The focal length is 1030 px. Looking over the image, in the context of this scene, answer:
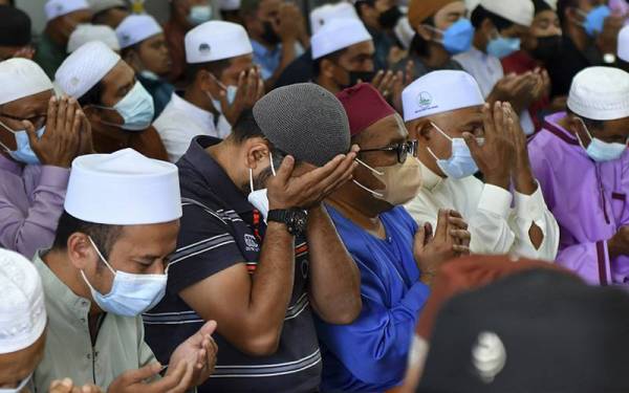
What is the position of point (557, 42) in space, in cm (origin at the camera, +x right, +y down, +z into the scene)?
(147, -93, 624)

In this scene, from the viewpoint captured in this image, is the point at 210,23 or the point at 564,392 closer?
the point at 564,392

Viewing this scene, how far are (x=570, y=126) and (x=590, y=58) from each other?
2.88 meters

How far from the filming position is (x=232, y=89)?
190 inches

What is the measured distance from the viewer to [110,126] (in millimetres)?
4156

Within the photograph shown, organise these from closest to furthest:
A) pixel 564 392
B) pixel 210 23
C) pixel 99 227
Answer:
pixel 564 392 < pixel 99 227 < pixel 210 23

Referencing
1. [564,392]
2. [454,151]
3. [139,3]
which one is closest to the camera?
[564,392]

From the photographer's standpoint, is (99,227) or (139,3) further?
(139,3)

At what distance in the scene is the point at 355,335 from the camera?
9.21 ft

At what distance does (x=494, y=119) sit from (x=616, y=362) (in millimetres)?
2489

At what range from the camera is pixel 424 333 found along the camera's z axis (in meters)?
1.32

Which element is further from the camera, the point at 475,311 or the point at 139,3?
the point at 139,3

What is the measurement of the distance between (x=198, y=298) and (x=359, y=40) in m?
3.05

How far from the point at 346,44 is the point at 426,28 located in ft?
2.15

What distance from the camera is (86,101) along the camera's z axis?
13.4 ft

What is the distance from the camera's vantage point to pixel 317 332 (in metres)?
2.89

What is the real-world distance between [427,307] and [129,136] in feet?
10.1

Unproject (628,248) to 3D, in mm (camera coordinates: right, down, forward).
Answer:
(1197, 200, 3938)

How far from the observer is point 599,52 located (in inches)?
274

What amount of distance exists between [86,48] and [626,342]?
335cm

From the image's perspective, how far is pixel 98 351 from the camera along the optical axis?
2.47 metres

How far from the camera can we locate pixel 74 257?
2357mm

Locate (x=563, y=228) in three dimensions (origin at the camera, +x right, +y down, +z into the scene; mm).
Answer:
(991, 129, 4113)
